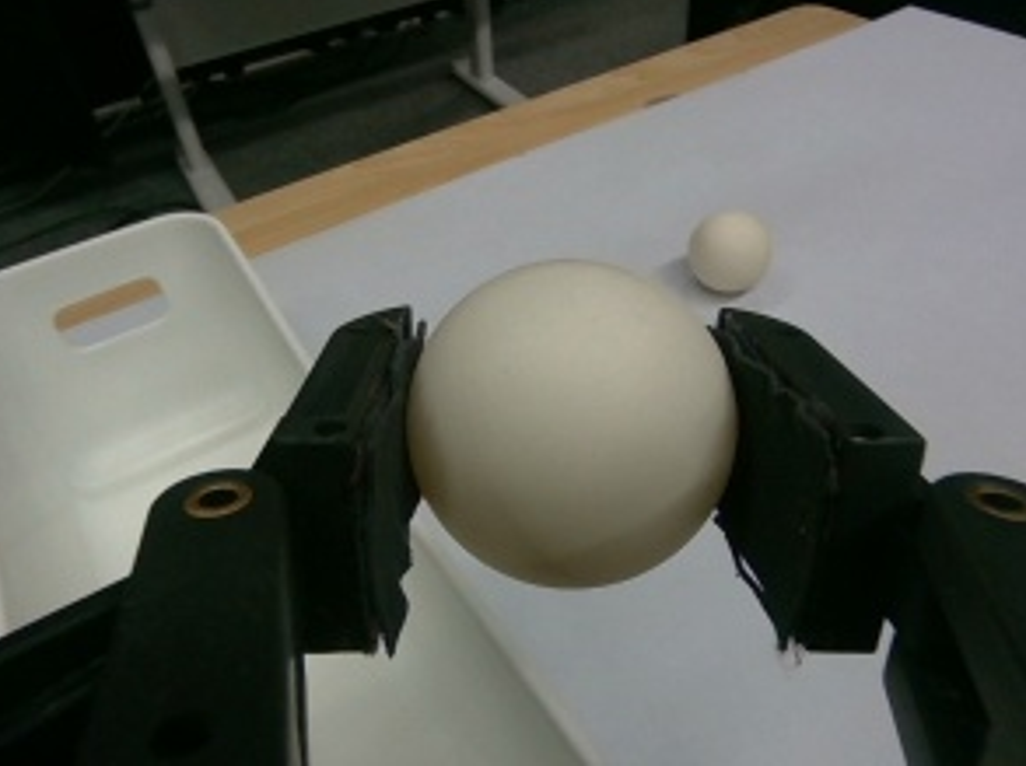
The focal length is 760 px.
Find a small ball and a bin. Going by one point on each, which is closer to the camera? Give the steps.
Small ball: pixel (730, 250), depth ≈ 35.9 cm
Bin: pixel (22, 383), depth ≈ 28.8 cm
Comparison: 28.8 < 35.9
Closer to the camera: bin
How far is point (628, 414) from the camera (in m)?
0.083
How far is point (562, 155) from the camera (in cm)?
49.1
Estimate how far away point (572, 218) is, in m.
0.437
